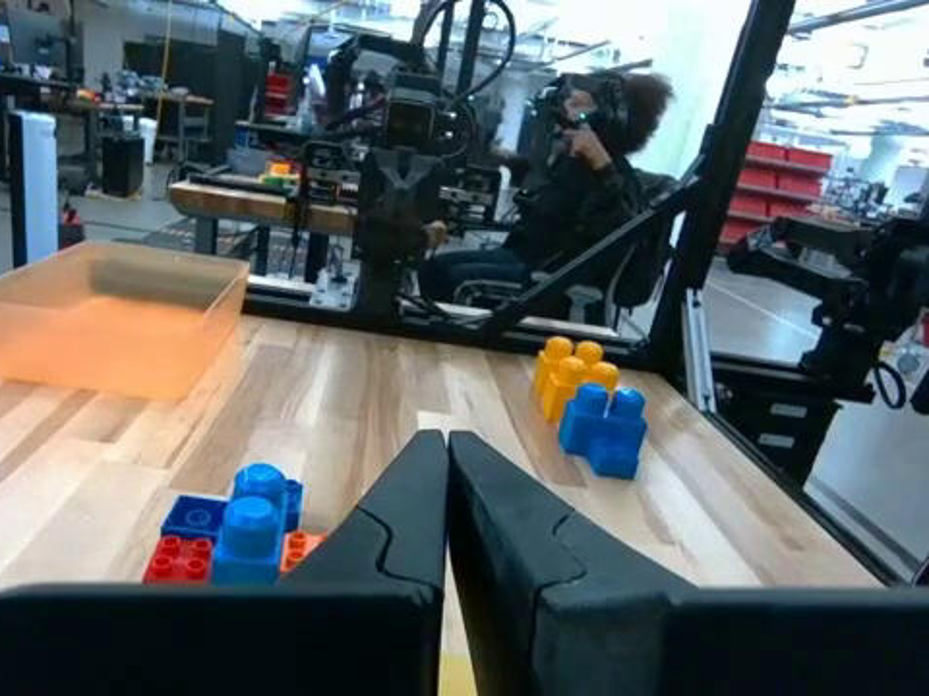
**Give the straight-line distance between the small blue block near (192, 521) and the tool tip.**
27.8 cm

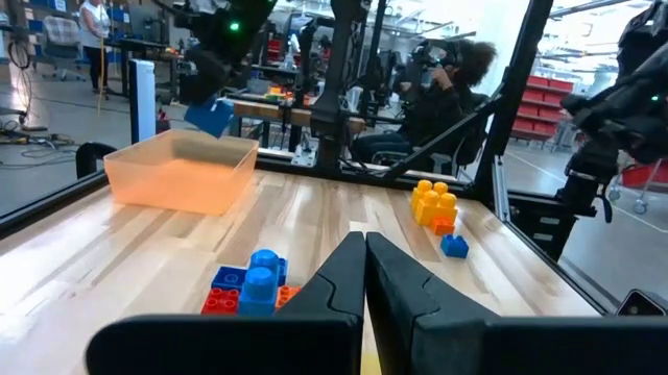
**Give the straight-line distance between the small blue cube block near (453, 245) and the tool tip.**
43.9 cm

